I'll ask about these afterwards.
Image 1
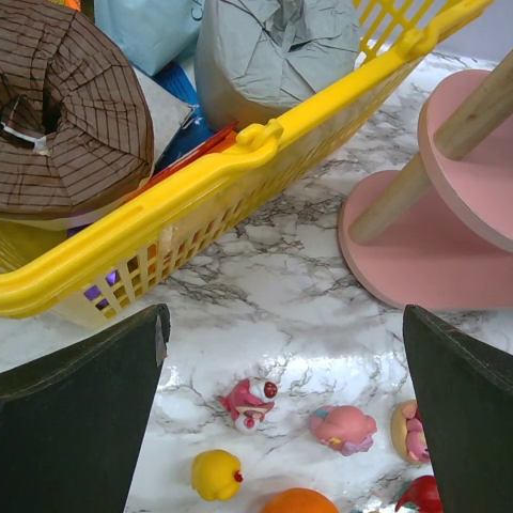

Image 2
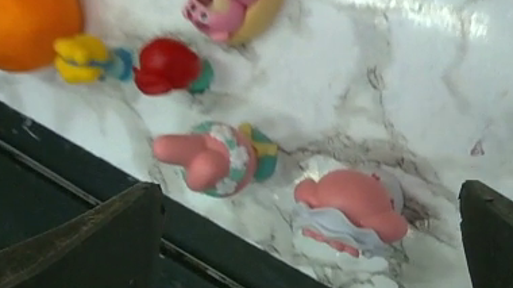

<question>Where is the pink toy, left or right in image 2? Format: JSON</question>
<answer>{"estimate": "right"}</answer>
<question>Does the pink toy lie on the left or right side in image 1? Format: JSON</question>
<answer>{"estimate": "right"}</answer>
